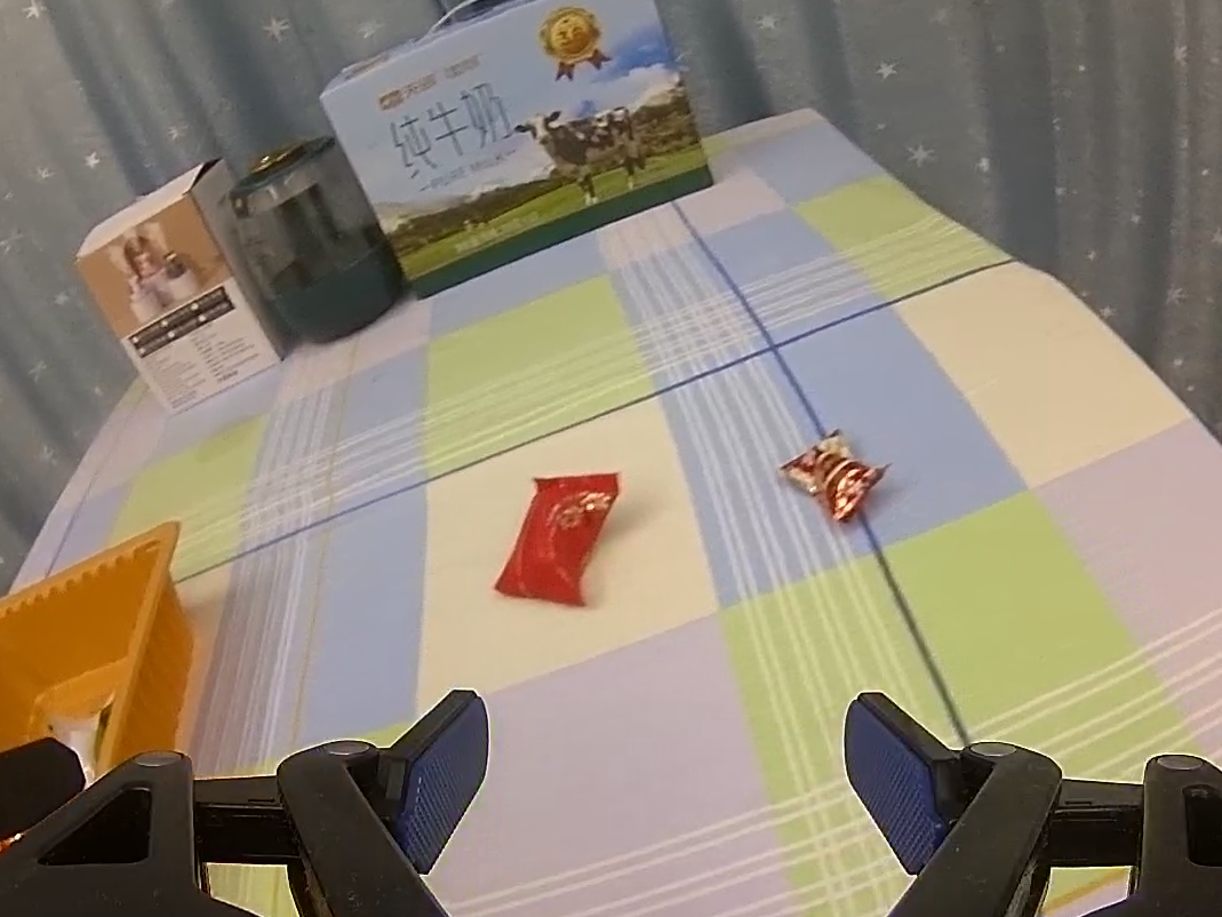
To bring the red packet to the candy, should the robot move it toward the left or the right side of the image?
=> right
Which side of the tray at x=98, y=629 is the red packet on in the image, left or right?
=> right
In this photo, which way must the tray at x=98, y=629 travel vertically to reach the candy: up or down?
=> up
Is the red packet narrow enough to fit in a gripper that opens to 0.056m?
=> Yes
